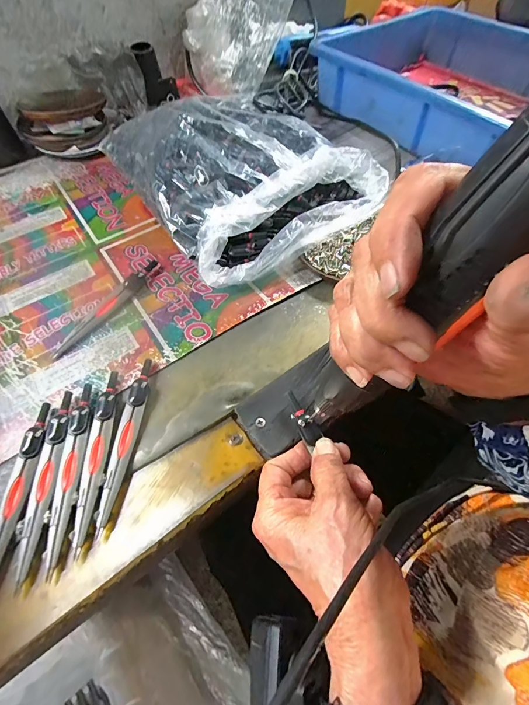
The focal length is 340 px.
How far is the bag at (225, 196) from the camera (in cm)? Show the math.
Edges: (180, 99), (299, 256)
Physical span across the view ≈ 23.2 cm
Apparent span = √((299 − 180)² + (256 − 99)²) = 197 px
Depth = focal length × physical span / apparent span = 340 × 23.2 / 197 = 40.0 cm
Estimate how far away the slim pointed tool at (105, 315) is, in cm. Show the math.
Edges: (53, 360), (157, 261)
Physical span across the view ≈ 13.8 cm
Apparent span = √((157 − 53)² + (360 − 261)²) = 144 px
Depth = focal length × physical span / apparent span = 340 × 13.8 / 144 = 32.6 cm
